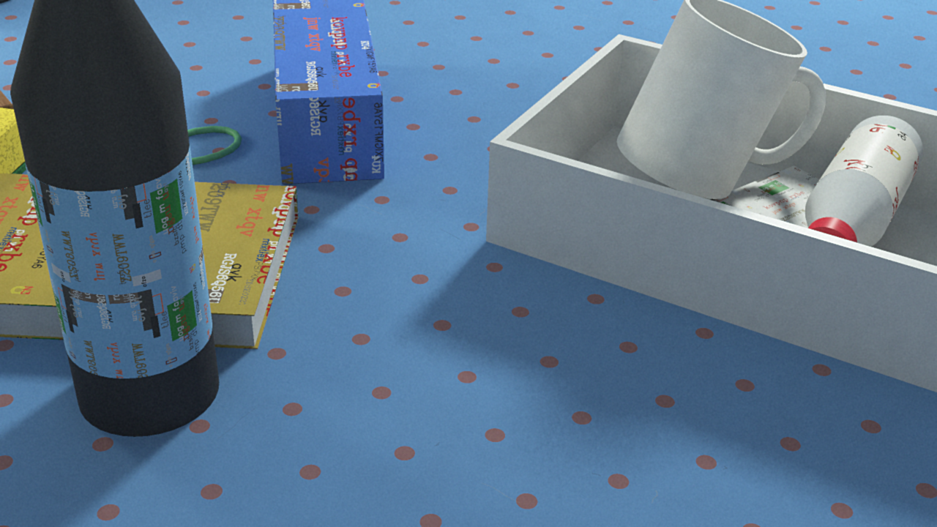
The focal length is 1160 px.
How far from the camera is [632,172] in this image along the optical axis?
2.783 ft

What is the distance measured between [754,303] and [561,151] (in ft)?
0.65

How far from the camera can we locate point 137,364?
0.58m

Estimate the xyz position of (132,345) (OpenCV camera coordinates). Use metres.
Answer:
(-0.167, 0.041, 0.577)

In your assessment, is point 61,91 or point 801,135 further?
point 801,135

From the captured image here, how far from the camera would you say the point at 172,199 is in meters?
0.55

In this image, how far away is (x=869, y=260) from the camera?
25.12 inches

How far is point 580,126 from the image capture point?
84.3 cm

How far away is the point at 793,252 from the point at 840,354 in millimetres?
69

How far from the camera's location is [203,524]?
0.56m

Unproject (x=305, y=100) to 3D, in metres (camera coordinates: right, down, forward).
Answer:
(-0.111, -0.111, 0.792)

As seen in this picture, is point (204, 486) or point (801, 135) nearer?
point (204, 486)

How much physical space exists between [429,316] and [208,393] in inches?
5.67

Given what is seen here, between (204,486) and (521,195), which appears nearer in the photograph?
(204,486)

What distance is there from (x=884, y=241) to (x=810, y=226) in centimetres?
12.5

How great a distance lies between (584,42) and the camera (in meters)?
1.04

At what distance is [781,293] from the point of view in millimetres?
677
